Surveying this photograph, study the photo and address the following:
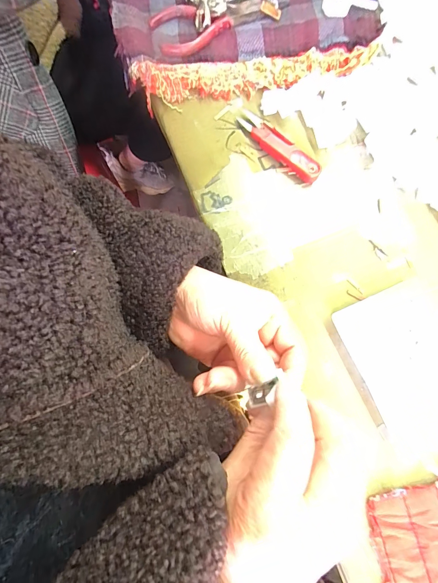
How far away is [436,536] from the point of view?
0.236 m

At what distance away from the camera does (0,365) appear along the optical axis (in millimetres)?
113

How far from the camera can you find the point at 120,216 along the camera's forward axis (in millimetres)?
232

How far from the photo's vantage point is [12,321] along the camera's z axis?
0.395ft

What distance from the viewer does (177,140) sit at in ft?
1.101

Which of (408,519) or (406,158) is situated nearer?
(408,519)

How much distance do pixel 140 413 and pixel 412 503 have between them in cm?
25.5

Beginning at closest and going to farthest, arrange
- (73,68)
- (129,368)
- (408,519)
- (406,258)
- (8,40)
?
(129,368)
(408,519)
(406,258)
(8,40)
(73,68)

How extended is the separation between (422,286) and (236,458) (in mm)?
254

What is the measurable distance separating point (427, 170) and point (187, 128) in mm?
261

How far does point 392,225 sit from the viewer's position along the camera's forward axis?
1.021ft

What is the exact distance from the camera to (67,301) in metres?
0.145

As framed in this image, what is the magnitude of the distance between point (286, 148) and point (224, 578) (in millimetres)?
344

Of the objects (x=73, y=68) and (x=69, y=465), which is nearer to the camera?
(x=69, y=465)

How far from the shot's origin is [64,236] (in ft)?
0.501

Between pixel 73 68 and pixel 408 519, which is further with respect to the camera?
pixel 73 68

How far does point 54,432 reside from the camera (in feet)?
0.401

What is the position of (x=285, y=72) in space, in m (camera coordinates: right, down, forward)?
(0.071, -0.233, 0.335)

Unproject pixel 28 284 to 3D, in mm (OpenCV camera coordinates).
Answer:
(-83, -2, 130)

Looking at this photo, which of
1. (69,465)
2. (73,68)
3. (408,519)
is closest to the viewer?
(69,465)

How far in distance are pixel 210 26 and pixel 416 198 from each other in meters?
0.282

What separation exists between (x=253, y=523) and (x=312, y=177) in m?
0.300

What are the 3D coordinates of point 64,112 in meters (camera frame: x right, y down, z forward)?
(-0.268, -0.307, 0.539)
